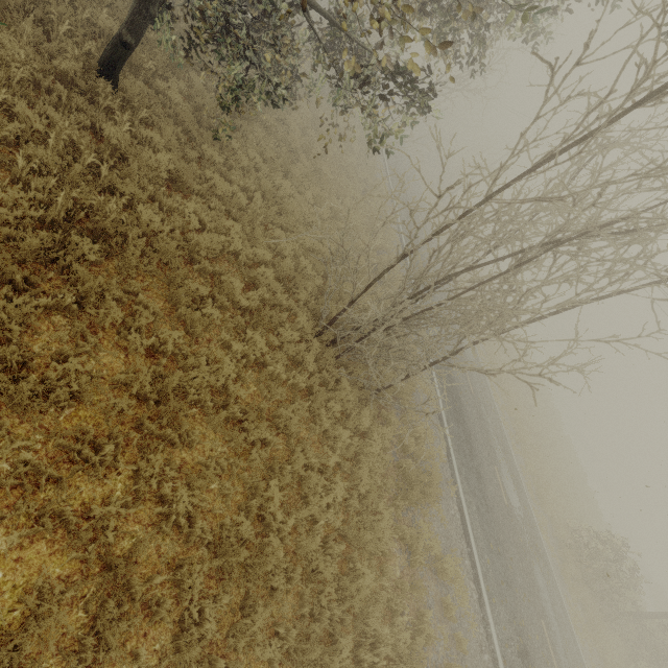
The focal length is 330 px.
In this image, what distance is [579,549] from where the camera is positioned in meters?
16.9

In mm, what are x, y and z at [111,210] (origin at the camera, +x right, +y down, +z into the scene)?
(-3795, -2106, 5688)

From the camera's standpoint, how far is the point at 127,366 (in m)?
5.42

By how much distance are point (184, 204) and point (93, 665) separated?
8.14m

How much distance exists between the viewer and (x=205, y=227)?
802cm

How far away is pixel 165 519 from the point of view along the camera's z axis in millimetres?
4852

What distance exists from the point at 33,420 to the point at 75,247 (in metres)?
2.67

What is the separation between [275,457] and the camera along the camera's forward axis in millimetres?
6672

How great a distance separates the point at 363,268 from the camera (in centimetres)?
1287

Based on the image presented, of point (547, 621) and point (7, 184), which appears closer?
point (7, 184)

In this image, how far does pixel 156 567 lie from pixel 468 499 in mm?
9997

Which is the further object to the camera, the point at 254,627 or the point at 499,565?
the point at 499,565

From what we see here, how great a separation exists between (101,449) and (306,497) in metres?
3.79

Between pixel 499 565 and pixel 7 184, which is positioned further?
pixel 499 565

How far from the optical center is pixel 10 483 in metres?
3.77

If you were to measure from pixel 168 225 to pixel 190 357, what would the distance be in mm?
2685

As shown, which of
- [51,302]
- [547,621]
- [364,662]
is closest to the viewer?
[51,302]

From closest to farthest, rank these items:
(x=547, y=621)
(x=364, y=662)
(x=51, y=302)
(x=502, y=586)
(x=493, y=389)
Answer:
1. (x=51, y=302)
2. (x=364, y=662)
3. (x=502, y=586)
4. (x=547, y=621)
5. (x=493, y=389)

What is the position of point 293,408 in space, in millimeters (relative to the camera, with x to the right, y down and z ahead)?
(-862, 1602, 7168)

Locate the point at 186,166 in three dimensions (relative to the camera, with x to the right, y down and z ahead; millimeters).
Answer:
(-3518, -3991, 7957)

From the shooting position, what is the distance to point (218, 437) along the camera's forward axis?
599cm
